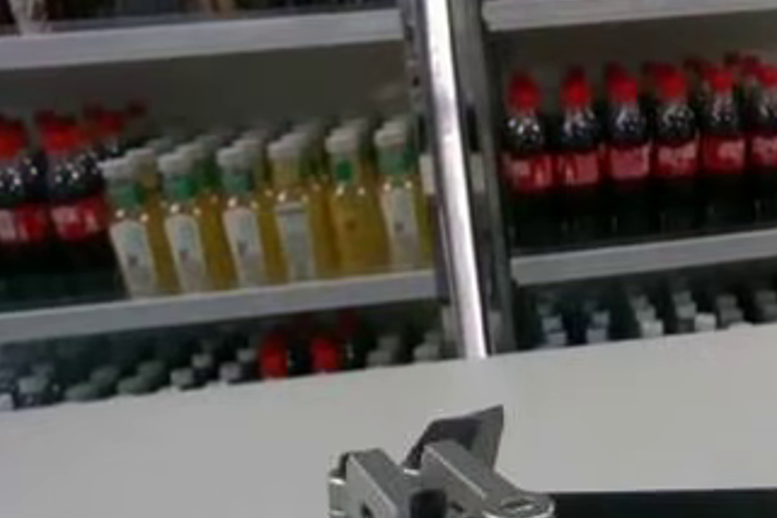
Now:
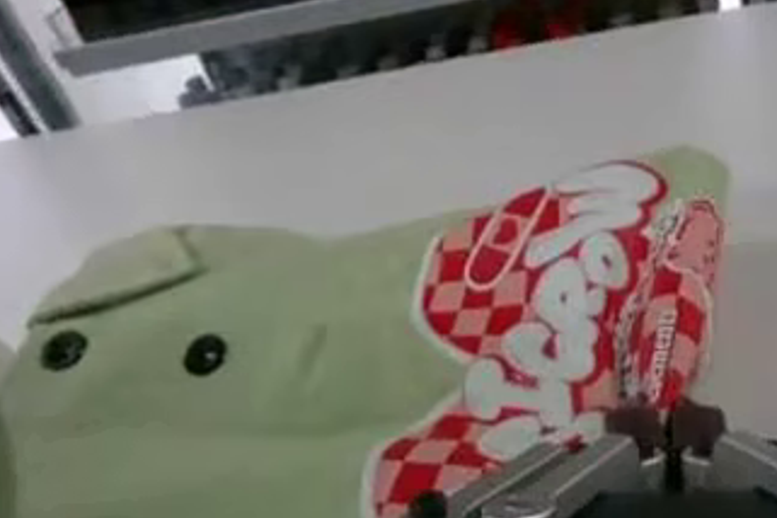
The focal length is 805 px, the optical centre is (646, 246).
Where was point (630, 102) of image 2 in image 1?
[287, 446]
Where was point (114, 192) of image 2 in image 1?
out of view
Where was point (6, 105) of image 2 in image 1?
out of view
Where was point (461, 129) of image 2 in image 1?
[130, 464]
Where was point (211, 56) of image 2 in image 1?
out of view
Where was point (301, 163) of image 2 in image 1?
out of view
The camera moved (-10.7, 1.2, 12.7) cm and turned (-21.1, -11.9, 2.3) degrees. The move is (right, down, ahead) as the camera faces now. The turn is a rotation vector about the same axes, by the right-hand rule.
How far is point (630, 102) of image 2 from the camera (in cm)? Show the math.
In image 1: (287, 446)
Lens distortion: small
Corrected for the turn = (287, 446) rotated by (21.1, 11.9, -2.3) degrees = (482, 151)
Parallax in x = 482 - 630 = -148 px
Pixels from centre = 482 - 646 = -164 px
Depth = (focal length * move right - pixels from centre * move ahead) / parallax = (805 * (-10.7) - (-164) * 12.7) / (-148) = (-8613.5 - (-2082.8)) / (-148) = -6530.7 / (-148) = 44.1 cm
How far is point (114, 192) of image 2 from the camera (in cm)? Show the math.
In image 1: out of view, so can't triangulate
Estimated depth ~ 47.1 cm
